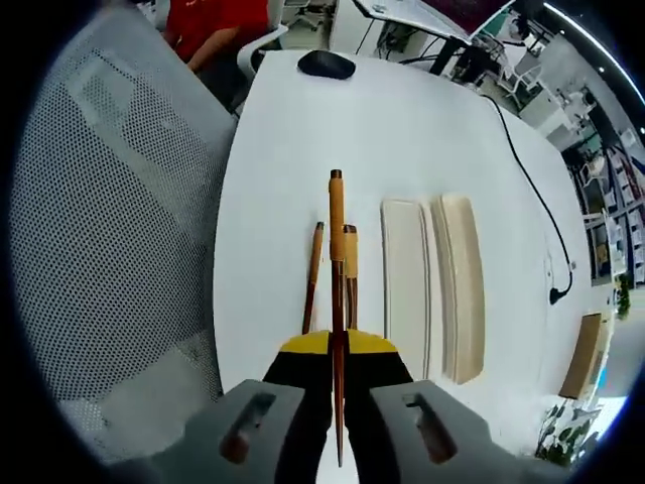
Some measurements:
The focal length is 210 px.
**Estimate the camera's range to the surface at (250, 229). In m, please.**
0.210 m

**What's the distance from my viewpoint to the surface at (306, 157) in m?**
0.242 m

**Quick one: depth of the surface at (419, 182) in m?**
0.259 m

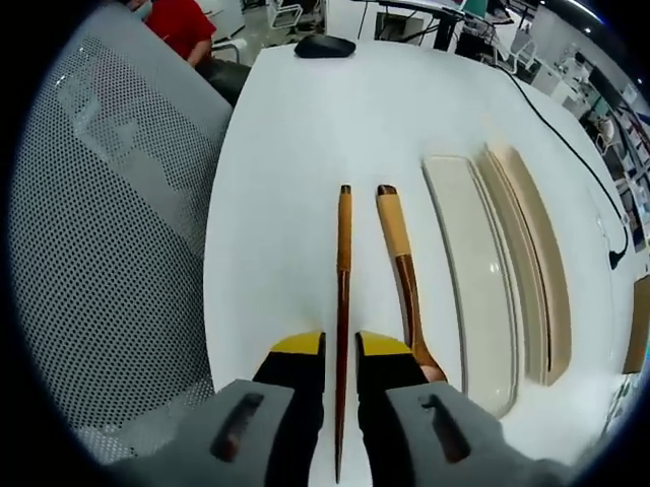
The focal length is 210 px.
**Estimate the camera's range to the surface at (464, 314). In m, please.**
0.124 m

**What's the distance from my viewpoint to the surface at (297, 64) in m?**
0.245 m

**Quick one: depth of the surface at (187, 227) in m?**
0.150 m

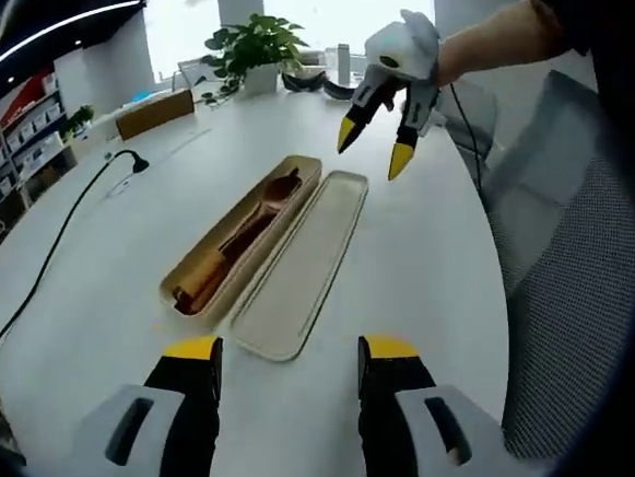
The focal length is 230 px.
**Estimate the camera's range to the surface at (446, 173). In m, please.**
0.322 m

**What's the distance from my viewpoint to the surface at (347, 348) in m?**
0.147 m

**Quick one: depth of the surface at (460, 179) in m?**
0.311 m

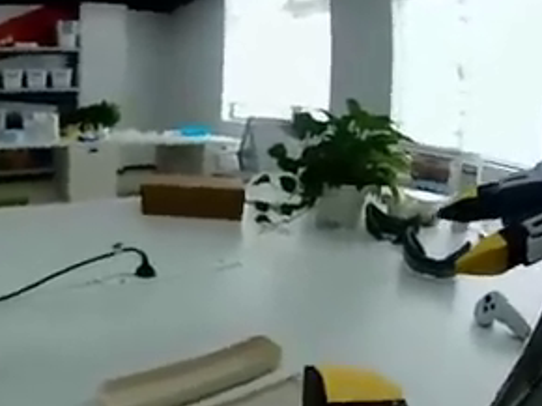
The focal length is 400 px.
**Estimate the camera's range to the surface at (253, 14). In m, please.**
4.426 m

**What's the distance from my viewpoint to the surface at (0, 109) in m?**
4.486 m

**Quick one: depth of the surface at (92, 171) in m?**
2.975 m

